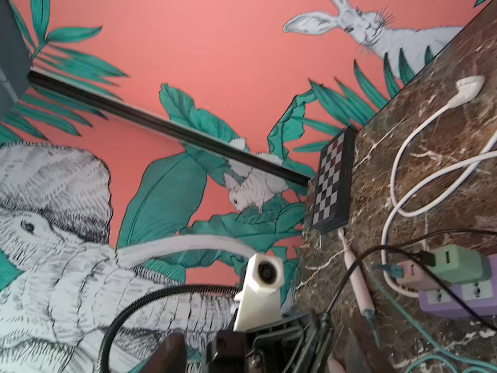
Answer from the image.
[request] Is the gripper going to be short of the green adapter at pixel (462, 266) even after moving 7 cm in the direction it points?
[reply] yes
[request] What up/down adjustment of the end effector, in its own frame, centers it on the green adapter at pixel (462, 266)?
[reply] Shift 11.7 cm down.
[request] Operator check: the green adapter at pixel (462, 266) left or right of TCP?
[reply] My answer: right.
